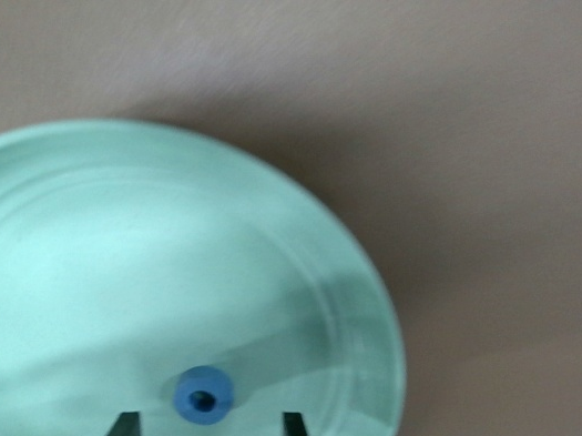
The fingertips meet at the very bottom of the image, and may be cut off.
Find the left/right offset of the round pale mint-green plate at (72, 263) relative to the tips of the gripper. Tell me briefly.
Estimate: 0.052 m to the left.
The round pale mint-green plate at (72, 263) relative to the end effector axis, up/down, as seen from the wrist camera? Tell me briefly.
Nudge it 0.065 m up.
